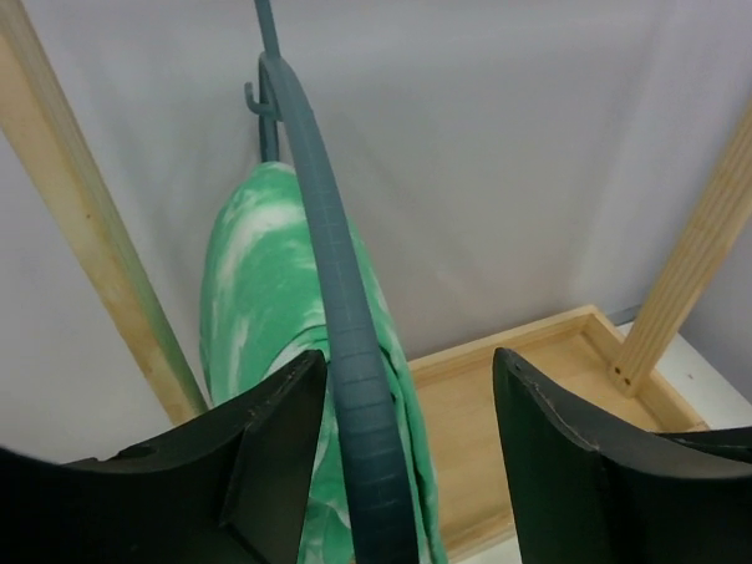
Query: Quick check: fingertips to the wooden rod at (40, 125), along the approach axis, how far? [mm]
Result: ~96 mm
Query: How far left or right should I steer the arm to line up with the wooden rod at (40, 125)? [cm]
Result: 14.9 cm to the left
